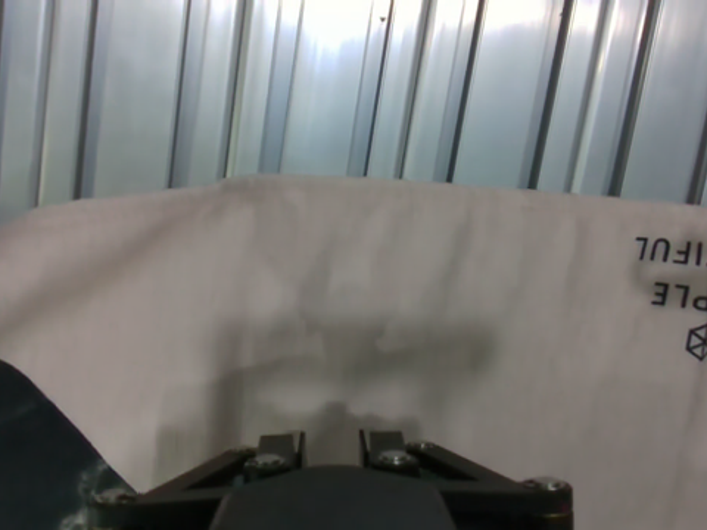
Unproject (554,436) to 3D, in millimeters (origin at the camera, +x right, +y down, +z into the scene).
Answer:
(98, 83, 327)

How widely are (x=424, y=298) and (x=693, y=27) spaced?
17.1cm

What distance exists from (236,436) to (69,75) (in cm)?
17.7

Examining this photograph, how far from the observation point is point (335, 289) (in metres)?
0.306

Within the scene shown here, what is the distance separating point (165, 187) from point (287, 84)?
0.234 feet

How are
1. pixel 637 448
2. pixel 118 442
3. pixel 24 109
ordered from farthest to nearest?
pixel 637 448 > pixel 118 442 > pixel 24 109

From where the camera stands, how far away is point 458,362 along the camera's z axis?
31.7cm

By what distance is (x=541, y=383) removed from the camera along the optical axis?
32.2 cm

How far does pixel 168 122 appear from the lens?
0.292 meters

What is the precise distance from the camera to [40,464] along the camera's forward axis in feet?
1.018

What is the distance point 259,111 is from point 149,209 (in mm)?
66

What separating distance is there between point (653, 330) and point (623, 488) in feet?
0.264

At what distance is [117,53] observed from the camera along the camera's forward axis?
0.285m

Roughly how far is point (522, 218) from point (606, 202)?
0.130 feet

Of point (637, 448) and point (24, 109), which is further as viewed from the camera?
point (637, 448)

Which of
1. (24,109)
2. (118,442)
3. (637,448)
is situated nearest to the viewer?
(24,109)

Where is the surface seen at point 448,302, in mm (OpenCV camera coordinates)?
(44, 18, 312)

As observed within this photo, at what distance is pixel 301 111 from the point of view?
0.295m

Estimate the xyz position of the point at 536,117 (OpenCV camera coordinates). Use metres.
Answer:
(0.083, -0.067, 0.304)

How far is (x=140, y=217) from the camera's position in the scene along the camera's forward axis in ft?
0.885

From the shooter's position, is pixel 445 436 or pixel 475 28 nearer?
pixel 475 28

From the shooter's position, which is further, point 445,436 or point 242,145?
point 445,436

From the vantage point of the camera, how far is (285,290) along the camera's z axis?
304mm
